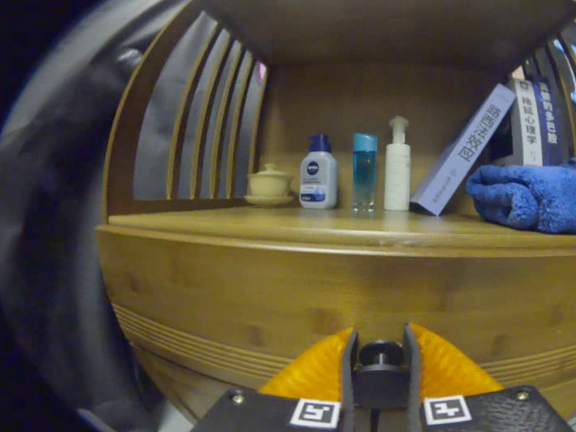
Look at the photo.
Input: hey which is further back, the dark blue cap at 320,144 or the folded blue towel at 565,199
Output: the dark blue cap
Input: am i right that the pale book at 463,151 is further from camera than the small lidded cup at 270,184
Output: no
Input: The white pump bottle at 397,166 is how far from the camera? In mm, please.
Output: 411 mm
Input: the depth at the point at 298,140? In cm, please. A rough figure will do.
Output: 53 cm
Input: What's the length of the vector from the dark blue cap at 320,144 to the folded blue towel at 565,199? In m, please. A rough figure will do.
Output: 0.37 m
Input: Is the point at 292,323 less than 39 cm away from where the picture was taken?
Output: yes
